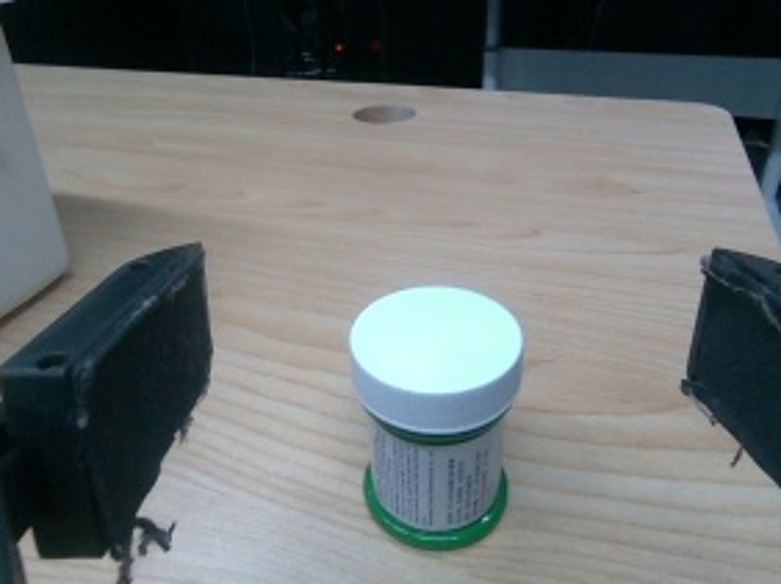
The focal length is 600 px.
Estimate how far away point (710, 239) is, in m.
0.283
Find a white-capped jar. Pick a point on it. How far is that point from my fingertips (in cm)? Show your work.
Where the fingertips would meet: at (437, 286), depth ≈ 11.2 cm
White-capped jar: at (436, 341), depth ≈ 13.8 cm
Ahead = object depth - fingertip depth = 13.8 - 11.2 = 2.6 cm
Right of the fingertips ≈ 0.2 cm
Down from the fingertips ≈ 1.4 cm
Straight-line distance = sqrt(ahead^2 + right^2 + down^2) = sqrt(2.6^2 + 0.2^2 + 1.4^2) = 3.0 cm
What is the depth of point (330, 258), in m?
0.280
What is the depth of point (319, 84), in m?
0.560
